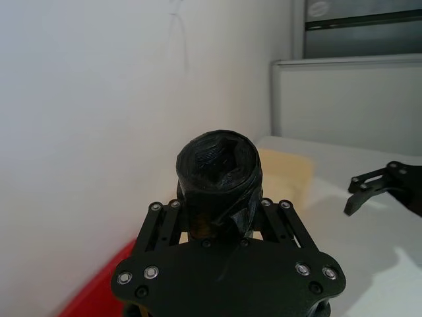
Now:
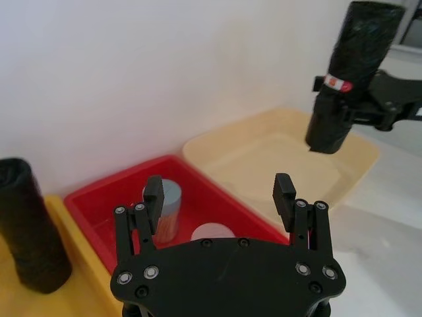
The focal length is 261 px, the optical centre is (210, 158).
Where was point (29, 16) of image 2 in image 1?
out of view
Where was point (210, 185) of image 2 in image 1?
hidden
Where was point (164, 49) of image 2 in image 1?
[95, 160]
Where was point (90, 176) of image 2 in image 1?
[63, 295]
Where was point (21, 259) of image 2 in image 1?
out of view
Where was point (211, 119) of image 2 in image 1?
[160, 189]
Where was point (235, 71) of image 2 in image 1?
[166, 143]
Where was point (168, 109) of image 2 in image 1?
[117, 203]
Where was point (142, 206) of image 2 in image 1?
on the gripper
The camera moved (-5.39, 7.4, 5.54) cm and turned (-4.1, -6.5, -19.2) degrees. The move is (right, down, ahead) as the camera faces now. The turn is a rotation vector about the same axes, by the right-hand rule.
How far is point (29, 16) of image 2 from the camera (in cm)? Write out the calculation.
Same point in image 1: out of view, so can't triangulate
Depth by eye ≈ 23.5 cm
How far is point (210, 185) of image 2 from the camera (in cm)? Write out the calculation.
Same point in image 1: hidden, so can't triangulate
Depth by eye ≈ 39.7 cm
